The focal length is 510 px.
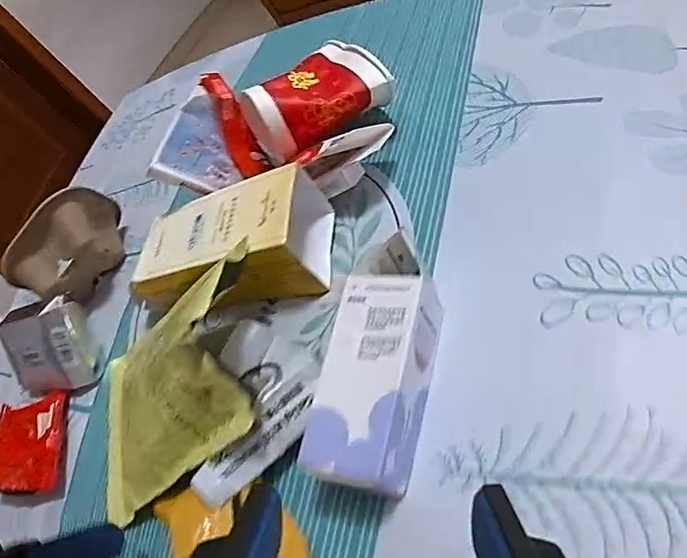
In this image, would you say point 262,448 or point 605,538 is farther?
point 262,448

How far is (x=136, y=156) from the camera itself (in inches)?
18.41

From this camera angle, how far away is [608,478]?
0.157 metres

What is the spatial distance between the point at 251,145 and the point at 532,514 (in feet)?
0.880

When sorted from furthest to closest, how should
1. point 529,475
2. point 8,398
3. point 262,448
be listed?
point 8,398 → point 262,448 → point 529,475

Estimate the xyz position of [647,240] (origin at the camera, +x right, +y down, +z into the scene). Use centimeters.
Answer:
(13.6, -2.2, 19.7)

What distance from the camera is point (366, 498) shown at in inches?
7.69

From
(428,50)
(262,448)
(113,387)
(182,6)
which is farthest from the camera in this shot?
(182,6)

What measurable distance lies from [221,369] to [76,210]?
211 mm

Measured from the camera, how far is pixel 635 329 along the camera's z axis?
0.181 metres

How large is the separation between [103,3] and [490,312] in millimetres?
2635

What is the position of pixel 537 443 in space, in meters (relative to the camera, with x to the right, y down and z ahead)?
(0.075, 0.062, 0.176)

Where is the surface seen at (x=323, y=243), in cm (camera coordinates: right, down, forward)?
(-1.1, -1.9, 26.6)

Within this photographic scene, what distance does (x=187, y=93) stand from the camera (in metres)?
0.491

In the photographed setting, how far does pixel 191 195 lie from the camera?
1.227 ft

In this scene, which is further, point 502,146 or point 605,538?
point 502,146

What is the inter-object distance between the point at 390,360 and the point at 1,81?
7.870 ft

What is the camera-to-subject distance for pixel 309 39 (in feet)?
1.411

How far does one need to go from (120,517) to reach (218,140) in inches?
9.29

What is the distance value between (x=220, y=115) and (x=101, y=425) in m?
0.214

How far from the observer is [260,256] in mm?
244

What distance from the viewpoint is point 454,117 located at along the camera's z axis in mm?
290

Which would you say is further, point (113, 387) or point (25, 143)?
point (25, 143)
